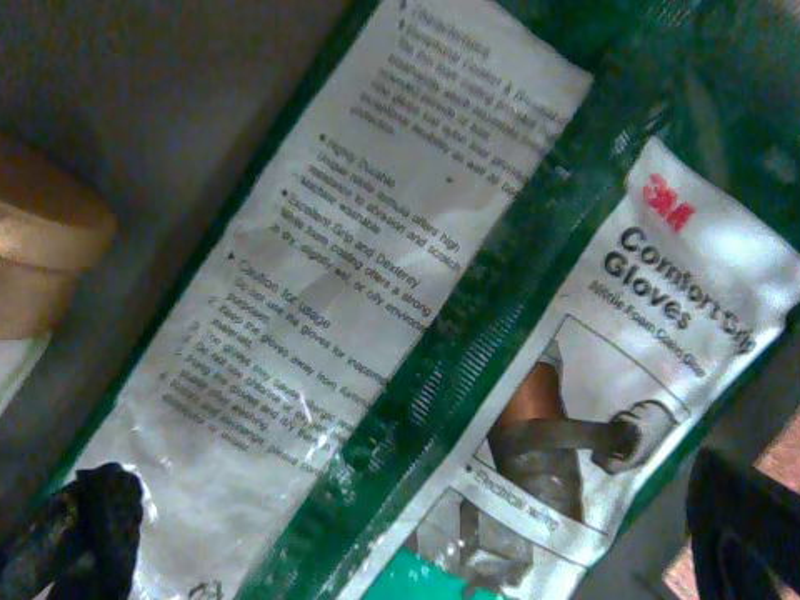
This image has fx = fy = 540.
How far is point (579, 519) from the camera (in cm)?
13.1
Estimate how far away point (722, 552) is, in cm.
8.4
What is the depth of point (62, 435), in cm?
13.8
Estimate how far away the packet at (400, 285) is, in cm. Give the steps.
Actual size ≈ 12.3 cm
Edges: (257, 160), (634, 492)
Apparent size = √((634 - 257)² + (492 - 160)²) = 502 px
Depth = focal length × actual size / apparent size = 540 × 12.3 / 502 = 13.2 cm
